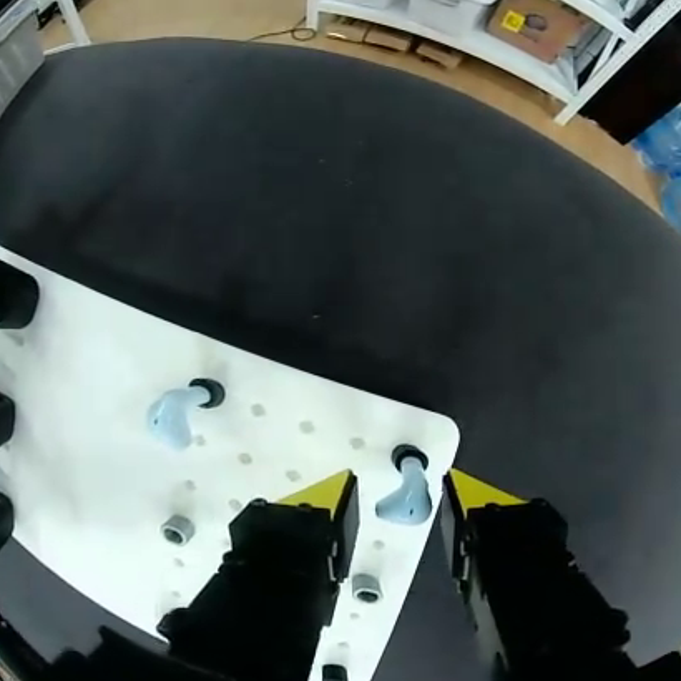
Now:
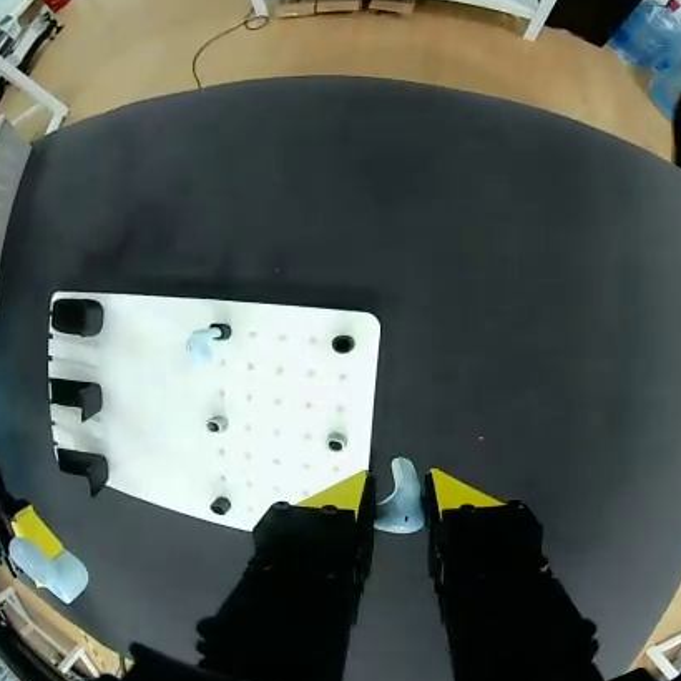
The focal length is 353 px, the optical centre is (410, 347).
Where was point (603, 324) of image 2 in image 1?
[671, 451]
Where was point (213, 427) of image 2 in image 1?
[172, 536]
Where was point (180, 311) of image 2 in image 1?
[152, 338]
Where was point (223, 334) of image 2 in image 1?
[213, 399]
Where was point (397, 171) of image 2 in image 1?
[502, 227]
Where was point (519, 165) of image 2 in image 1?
[623, 257]
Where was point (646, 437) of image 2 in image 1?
[677, 563]
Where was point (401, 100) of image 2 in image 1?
[510, 141]
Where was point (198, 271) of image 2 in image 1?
[190, 285]
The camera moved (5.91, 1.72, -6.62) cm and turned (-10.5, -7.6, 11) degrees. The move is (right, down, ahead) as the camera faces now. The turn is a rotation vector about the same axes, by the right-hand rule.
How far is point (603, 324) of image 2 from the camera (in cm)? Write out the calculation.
In image 1: (671, 451)
Lens distortion: too large to triangulate
Estimated depth ≈ 22.0 cm
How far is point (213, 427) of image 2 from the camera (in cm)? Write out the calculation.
In image 1: (172, 536)
Lens distortion: too large to triangulate
Estimated depth ≈ 19.2 cm
